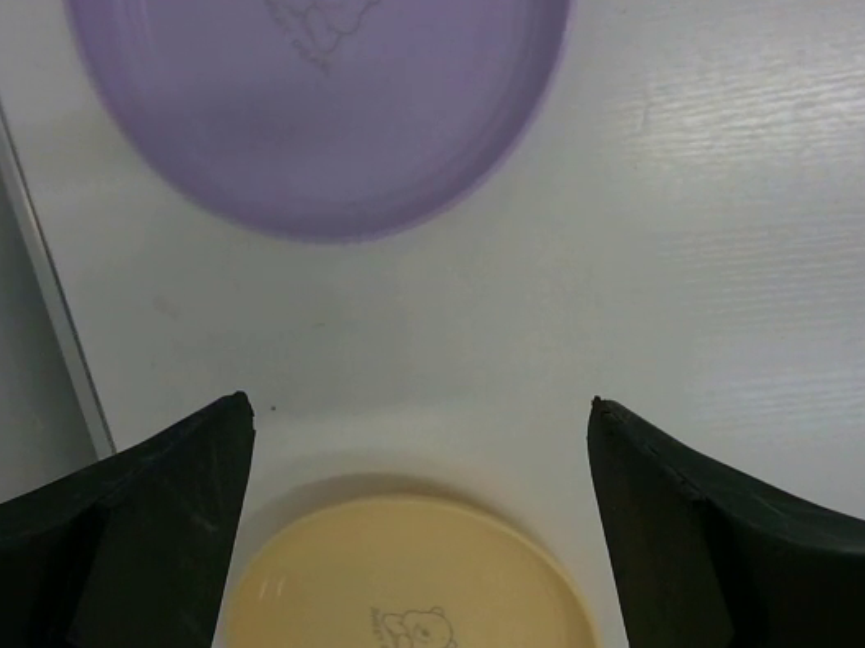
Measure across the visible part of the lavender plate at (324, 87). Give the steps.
True size ≈ 18.4 cm
Edge pixels: (99, 90), (544, 90)
Size in the image = 544 - 99 = 445 px
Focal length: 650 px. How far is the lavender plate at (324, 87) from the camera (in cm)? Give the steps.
Depth = focal length · true size / size in the image = 650 · 18.4 / 445 = 26.9 cm
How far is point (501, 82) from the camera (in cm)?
26.2
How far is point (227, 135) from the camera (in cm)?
28.0
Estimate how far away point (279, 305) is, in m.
0.31
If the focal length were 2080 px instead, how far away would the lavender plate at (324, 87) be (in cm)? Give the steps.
Depth = focal length · true size / size in the image = 2080 · 18.4 / 445 = 86.0 cm
